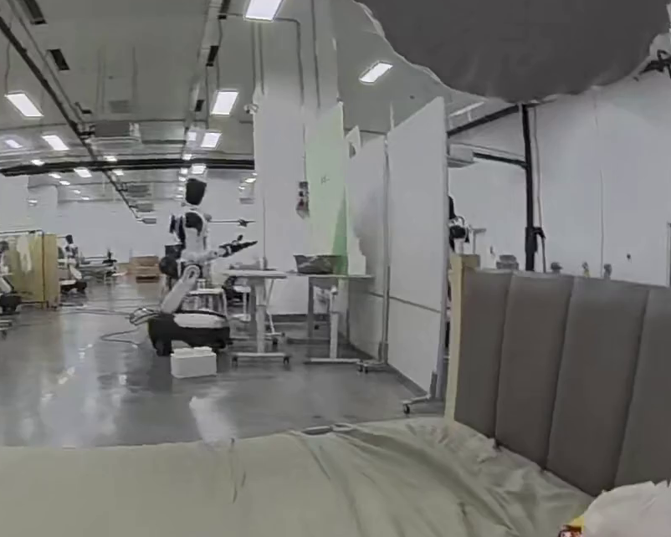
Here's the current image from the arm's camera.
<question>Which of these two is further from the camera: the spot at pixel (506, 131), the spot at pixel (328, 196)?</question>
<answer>spot at pixel (506, 131)</answer>
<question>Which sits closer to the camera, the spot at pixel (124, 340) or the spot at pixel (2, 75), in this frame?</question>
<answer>spot at pixel (124, 340)</answer>
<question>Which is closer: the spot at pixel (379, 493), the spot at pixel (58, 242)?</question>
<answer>spot at pixel (379, 493)</answer>
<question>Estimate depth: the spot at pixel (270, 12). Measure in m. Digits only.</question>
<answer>4.60</answer>
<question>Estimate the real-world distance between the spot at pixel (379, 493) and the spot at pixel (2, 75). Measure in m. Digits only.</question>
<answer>7.84</answer>
